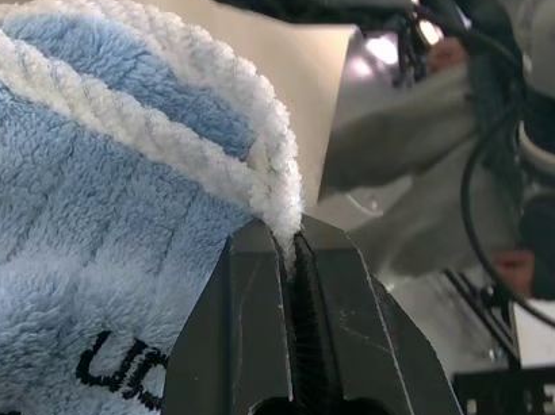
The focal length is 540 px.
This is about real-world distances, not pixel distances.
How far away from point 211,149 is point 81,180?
0.085 ft

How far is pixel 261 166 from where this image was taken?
0.324 ft

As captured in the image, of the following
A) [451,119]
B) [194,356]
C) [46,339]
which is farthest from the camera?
[451,119]

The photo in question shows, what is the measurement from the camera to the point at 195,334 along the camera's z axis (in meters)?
0.07

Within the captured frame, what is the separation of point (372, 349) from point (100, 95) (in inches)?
2.72

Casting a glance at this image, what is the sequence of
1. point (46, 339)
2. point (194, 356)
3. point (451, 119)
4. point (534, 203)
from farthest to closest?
point (451, 119), point (534, 203), point (46, 339), point (194, 356)

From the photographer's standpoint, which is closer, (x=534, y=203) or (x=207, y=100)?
(x=207, y=100)

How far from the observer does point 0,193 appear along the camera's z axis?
91 millimetres

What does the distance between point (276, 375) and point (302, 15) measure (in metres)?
0.12

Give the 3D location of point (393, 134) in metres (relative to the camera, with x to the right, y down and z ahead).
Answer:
(0.208, -0.133, 0.982)

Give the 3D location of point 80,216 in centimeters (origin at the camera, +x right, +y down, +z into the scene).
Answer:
(-3.7, 0.2, 9.8)

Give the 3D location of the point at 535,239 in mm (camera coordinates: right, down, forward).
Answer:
(153, 19, 330)

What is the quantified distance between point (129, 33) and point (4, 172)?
0.04 metres

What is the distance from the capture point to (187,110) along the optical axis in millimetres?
106

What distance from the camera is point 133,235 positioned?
102 millimetres

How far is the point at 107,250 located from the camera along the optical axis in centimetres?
9.9

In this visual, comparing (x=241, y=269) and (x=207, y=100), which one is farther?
(x=207, y=100)

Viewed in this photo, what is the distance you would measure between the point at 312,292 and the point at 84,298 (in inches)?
1.76

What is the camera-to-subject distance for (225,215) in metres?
0.11

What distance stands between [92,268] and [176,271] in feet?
0.05

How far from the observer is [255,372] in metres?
0.06

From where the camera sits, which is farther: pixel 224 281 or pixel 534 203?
pixel 534 203

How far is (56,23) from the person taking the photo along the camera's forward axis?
9.9 cm
